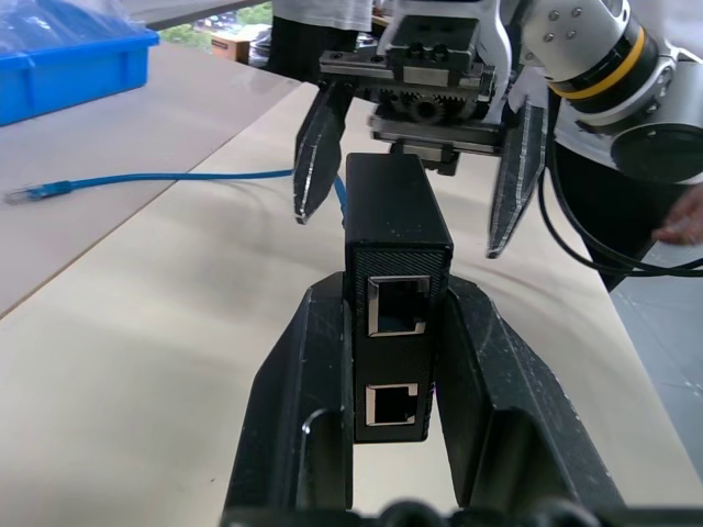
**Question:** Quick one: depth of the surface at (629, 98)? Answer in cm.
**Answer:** Approximately 25.4 cm

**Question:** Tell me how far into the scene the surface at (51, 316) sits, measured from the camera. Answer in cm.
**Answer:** Approximately 23.9 cm

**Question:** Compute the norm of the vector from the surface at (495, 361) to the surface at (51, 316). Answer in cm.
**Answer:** Approximately 25.8 cm

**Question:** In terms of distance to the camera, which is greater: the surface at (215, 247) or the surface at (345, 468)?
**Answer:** The surface at (215, 247)

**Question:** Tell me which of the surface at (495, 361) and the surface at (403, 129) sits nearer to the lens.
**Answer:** The surface at (495, 361)

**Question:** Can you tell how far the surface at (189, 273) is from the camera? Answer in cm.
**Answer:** Approximately 29.1 cm

